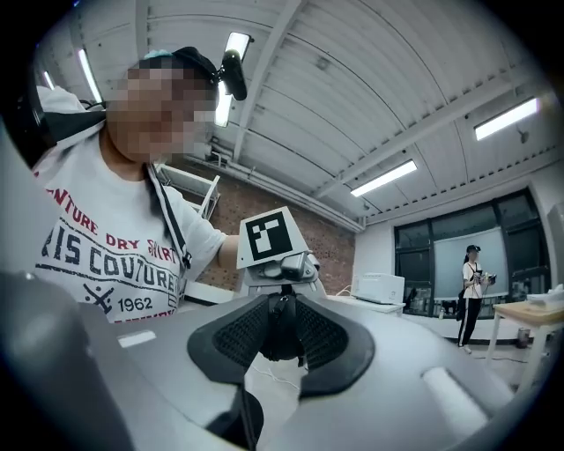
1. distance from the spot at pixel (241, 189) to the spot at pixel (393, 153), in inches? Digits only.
108.8
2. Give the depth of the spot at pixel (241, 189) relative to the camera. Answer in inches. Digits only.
105.2
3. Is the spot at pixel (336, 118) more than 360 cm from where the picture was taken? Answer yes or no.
no
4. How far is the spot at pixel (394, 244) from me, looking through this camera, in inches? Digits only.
107.9
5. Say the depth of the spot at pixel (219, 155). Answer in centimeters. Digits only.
230.0
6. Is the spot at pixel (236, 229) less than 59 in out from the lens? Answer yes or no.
no
